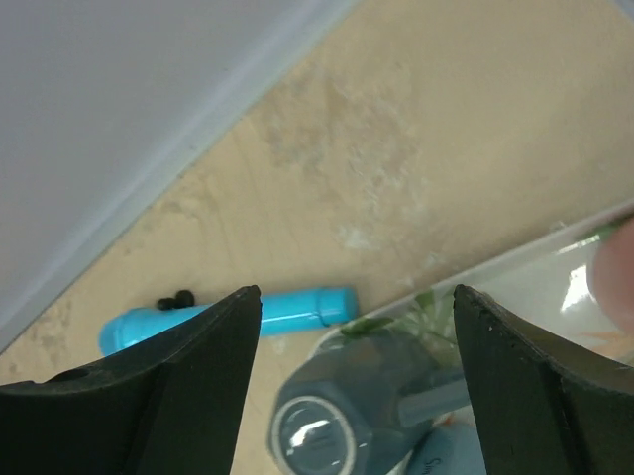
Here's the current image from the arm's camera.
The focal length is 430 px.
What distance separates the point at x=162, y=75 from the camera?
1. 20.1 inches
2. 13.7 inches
2
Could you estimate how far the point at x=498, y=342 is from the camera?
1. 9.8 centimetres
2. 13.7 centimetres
1
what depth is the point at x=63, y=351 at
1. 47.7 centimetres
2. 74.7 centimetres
1
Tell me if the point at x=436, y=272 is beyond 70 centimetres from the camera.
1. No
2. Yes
1
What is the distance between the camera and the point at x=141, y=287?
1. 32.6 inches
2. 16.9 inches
2
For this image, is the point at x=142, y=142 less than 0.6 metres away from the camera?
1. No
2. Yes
2
